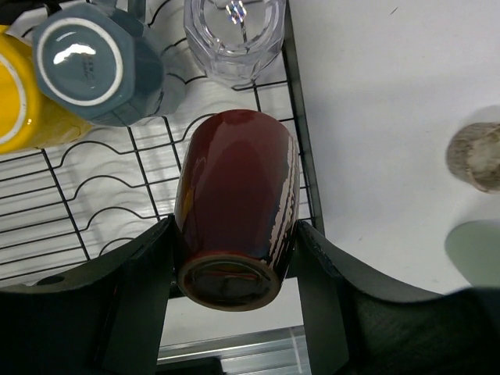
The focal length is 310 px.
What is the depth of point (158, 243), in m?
0.111
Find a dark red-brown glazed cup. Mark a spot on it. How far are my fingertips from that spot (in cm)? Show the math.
Where the fingertips would meet: pixel (236, 225), depth ≈ 14.9 cm
Dark red-brown glazed cup: pixel (237, 205), depth ≈ 11.8 cm
Forward = object depth − fingertip depth = 11.8 − 14.9 = -3.1 cm
Right of the fingertips ≈ 0.1 cm
Down from the fingertips ≈ -1.2 cm
Straight-line distance = √(forward² + right² + down²) = √((-3.1)² + 0.1² + (-1.2)²) = 3.3 cm
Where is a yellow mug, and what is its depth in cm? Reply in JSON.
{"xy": [33, 123], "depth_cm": 20.7}
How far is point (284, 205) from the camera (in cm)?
12.9
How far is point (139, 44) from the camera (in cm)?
18.2
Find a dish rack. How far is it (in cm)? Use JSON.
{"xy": [79, 199], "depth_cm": 33.7}
